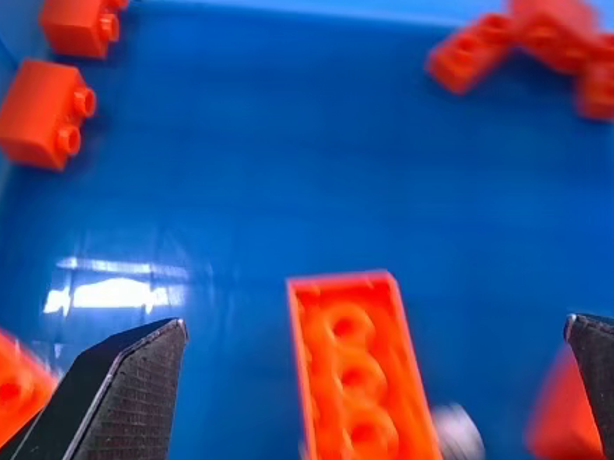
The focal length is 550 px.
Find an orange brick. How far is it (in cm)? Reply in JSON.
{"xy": [374, 457], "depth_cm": 13.4}
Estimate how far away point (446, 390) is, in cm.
16.6
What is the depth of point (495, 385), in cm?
16.7
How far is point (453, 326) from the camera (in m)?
0.175
